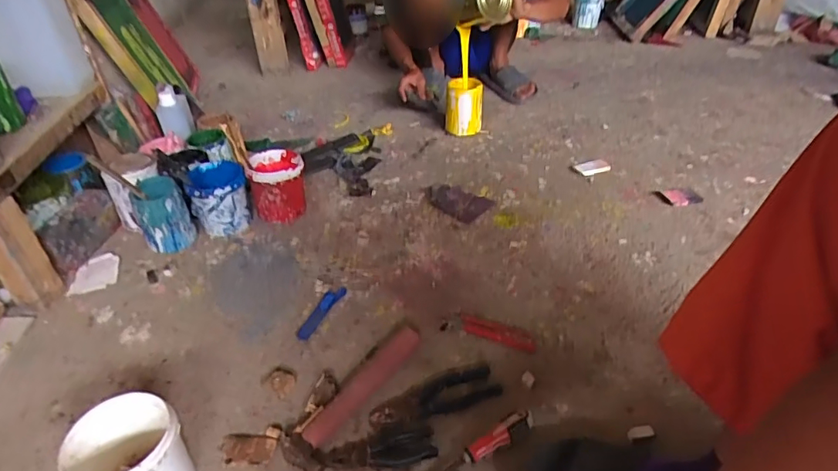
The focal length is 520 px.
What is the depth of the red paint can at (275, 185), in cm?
116.5
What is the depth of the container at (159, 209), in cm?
110.7
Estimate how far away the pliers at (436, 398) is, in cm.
76.9
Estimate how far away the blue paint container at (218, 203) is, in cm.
115.3
